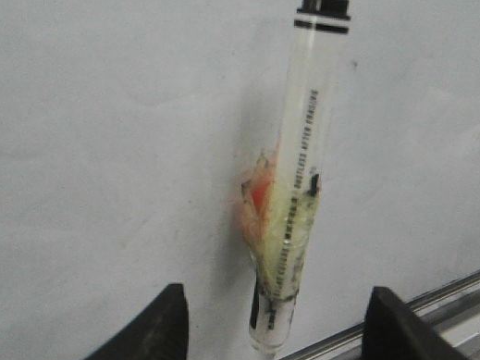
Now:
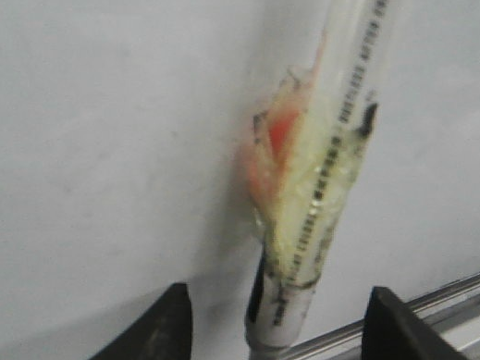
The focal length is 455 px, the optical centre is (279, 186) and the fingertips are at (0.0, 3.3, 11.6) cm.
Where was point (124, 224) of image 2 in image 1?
[159, 264]
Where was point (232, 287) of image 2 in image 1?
[239, 306]
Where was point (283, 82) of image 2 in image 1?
[259, 161]
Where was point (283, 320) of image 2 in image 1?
[275, 325]
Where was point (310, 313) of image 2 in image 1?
[294, 319]
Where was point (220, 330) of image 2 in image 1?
[234, 341]
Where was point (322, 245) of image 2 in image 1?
[295, 269]
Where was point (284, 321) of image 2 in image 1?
[275, 326]
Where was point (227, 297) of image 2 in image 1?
[236, 314]
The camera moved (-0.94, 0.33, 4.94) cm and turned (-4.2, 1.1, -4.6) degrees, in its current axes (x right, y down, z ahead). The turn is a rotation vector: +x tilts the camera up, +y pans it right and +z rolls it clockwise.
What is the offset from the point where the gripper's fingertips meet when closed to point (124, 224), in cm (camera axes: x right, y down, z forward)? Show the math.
Match in image 1: (159, 264)
Lens distortion: small
Without the rotation = (159, 264) rotated by (4.2, -1.1, 4.6) degrees = (146, 220)
Disparity in x = 146 - 124 = 22 px
Pixels from centre = 146 - 279 = -133 px
Depth = (focal length · move right - pixels from centre · move ahead) / disparity = (455 · (-0.94) - (-133) · 4.94) / 22 = (-427.7 - (-657.02)) / 22 = 229.32 / 22 = 10.4 cm
Right of the camera = (x - centre x) · depth / focal length = (124 - 279) · 10.4 / 455 = -3.5 cm
Down from the camera = (y - centre y) · depth / focal length = (224 - 186) · 10.4 / 455 = 0.9 cm
From the fingertips = (right, down, depth) - fingertips = (-3.5, 0.9, 10.4) - (0.0, 3.3, 11.6) = (-3.5, -2.4, -1.2) cm
Between the fingers? no
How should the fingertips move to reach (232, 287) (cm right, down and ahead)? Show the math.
Match in image 1: (239, 306)
Lens distortion: small
Without the rotation = (239, 306) rotated by (4.2, -1.1, 4.6) degrees = (223, 267)
Disparity in y = 267 - 287 = -20 px
Pixels from centre = 267 - 186 = 81 px
Depth = (focal length · move down - pixels from centre · move ahead) / disparity = (455 · 0.33 - 81 · 4.94) / (-20) = (150.15 - 400.14) / (-20) = -249.99 / (-20) = 12.5 cm
Right of the camera = (x - centre x) · depth / focal length = (232 - 279) · 12.5 / 455 = -1.3 cm
Down from the camera = (y - centre y) · depth / focal length = (287 - 186) · 12.5 / 455 = 2.8 cm
From the fingertips = (right, down, depth) - fingertips = (-1.3, 2.8, 12.5) - (0.0, 3.3, 11.6) = (-1.3, -0.5, 0.9) cm
Between the fingers? maybe
